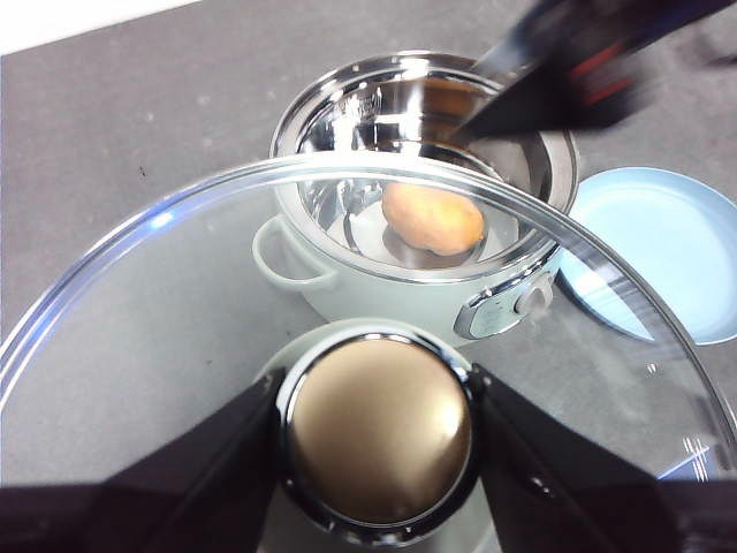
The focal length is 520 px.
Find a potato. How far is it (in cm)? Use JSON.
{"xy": [441, 221], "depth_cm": 42.3}
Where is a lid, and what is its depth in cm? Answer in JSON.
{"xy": [165, 322], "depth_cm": 48.7}
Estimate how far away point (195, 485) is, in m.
0.079
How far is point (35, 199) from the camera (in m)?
0.566
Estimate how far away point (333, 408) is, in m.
0.104
